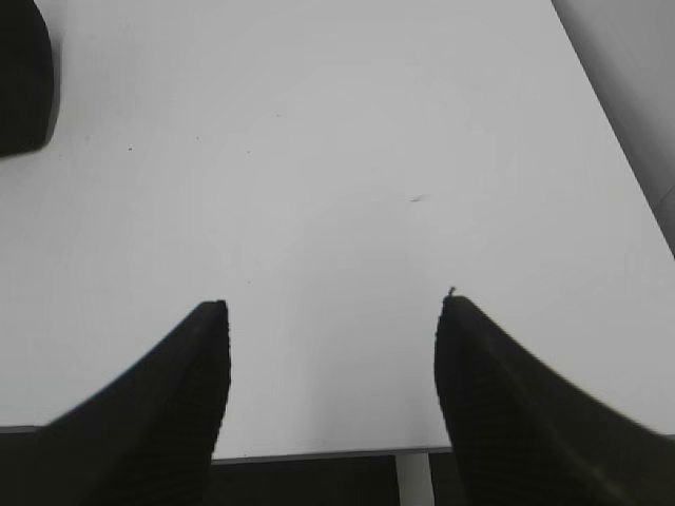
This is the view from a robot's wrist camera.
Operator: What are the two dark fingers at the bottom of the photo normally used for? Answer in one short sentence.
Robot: They are used to grasp and hold objects.
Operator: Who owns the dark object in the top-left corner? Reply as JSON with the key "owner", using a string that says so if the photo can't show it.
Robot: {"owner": "can't tell from the photo"}
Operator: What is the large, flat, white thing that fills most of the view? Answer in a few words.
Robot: A white tabletop
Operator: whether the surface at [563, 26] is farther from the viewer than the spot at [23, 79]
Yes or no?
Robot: yes
